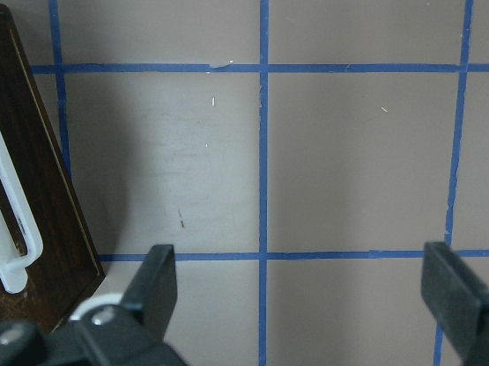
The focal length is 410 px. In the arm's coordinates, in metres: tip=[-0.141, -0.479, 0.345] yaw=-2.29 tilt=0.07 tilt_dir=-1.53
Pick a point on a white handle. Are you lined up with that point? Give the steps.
White handle: pixel (10, 265)
Where the gripper would land: (271, 140)
Gap right in the picture: about -0.227 m
Gap up in the picture: about -0.083 m
Picture right, in the arm's axes = (cos(yaw), sin(yaw)) = (cos(-2.29), sin(-2.29)) = (-0.659, -0.752)
Picture up, in the arm's axes = (-sin(yaw), cos(yaw)) = (0.752, -0.659)
Move = gap right * picture right + gap up * picture up = -0.227 * (-0.659, -0.752) + (-0.083) * (0.752, -0.659) = (0.087, 0.225) m
Goal = tip + move = (-0.141, -0.479) + (0.087, 0.225) = (-0.054, -0.254) m
Distance to move = sqrt(0.087^2 + 0.225^2) = 0.241 m
Lined up (within 0.02 m)? 0.241 >= 0.02, so no
